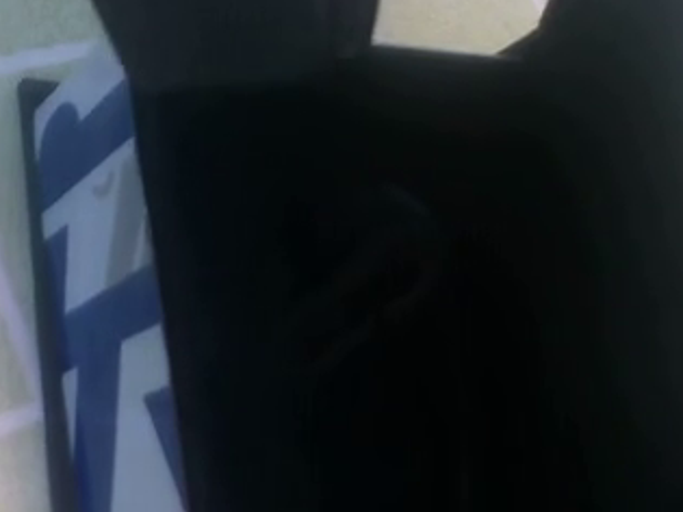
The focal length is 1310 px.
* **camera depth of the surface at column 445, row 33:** 265 mm
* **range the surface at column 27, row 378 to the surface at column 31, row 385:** 1 mm
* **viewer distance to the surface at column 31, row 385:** 182 mm
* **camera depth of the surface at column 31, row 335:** 183 mm
